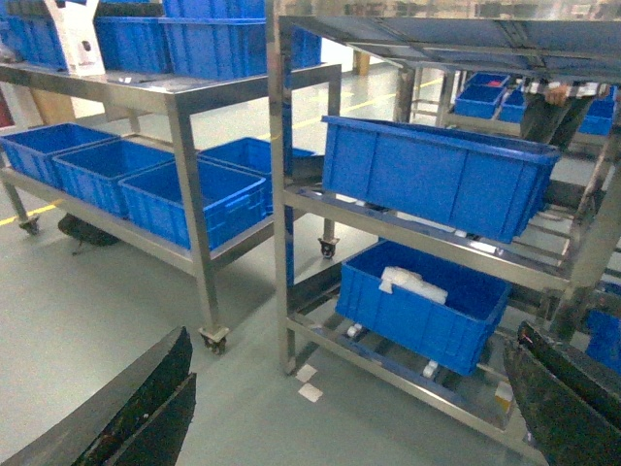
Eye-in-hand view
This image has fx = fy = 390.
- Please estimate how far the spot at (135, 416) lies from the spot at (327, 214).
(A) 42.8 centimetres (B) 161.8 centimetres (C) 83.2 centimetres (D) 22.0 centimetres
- (C) 83.2 centimetres
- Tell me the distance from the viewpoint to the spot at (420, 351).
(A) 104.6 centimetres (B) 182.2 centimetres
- (A) 104.6 centimetres
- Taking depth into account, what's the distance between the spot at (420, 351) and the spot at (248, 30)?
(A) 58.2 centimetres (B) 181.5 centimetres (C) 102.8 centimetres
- (C) 102.8 centimetres
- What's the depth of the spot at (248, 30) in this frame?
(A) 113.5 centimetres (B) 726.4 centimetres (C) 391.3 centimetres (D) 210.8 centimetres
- (A) 113.5 centimetres
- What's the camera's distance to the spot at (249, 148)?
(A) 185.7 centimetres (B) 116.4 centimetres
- (A) 185.7 centimetres
